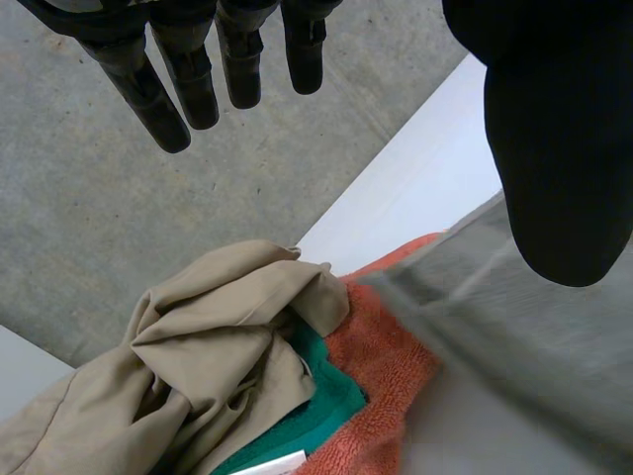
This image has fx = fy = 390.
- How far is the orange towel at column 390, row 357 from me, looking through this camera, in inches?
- Approximately 9.2 in.
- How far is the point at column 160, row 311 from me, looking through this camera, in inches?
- Approximately 10.4 in.
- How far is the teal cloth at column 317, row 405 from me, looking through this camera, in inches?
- Approximately 9.4 in.
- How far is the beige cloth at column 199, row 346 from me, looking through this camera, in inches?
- Approximately 10.0 in.
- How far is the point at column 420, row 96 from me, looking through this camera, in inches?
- Approximately 25.2 in.
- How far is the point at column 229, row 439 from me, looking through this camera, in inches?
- Approximately 9.6 in.
